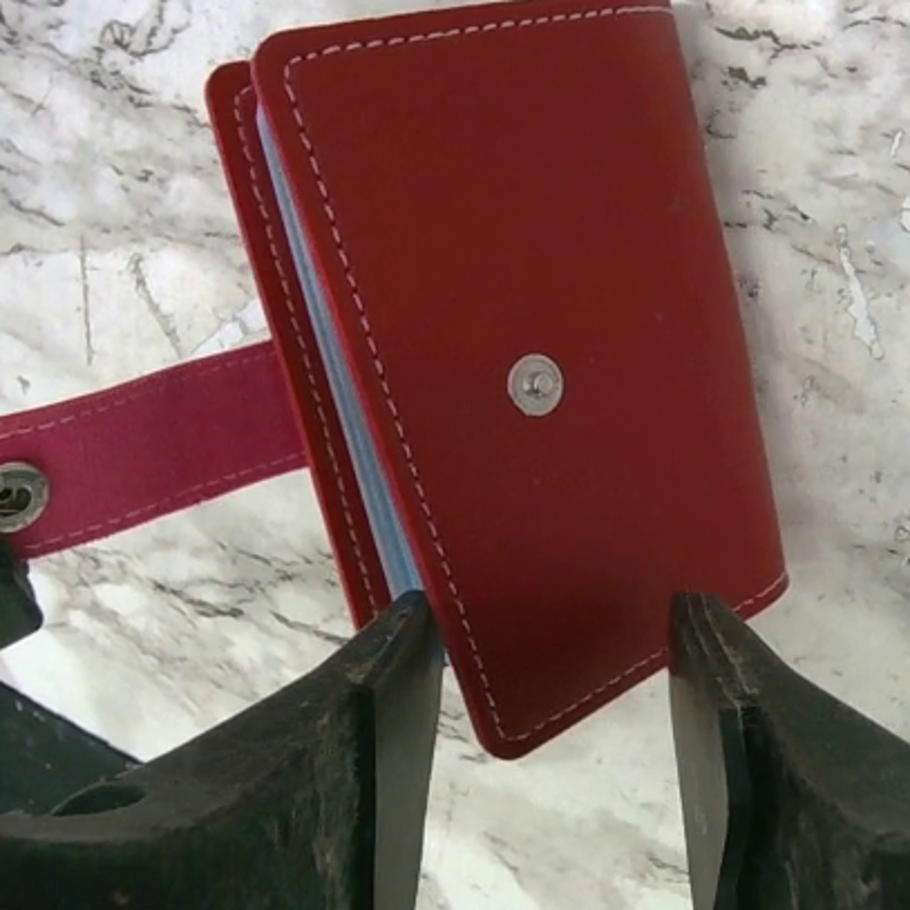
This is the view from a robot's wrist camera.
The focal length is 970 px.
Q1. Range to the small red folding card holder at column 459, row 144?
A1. I'd say 13.3 centimeters.

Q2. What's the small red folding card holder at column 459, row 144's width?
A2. I'd estimate 7.8 centimeters.

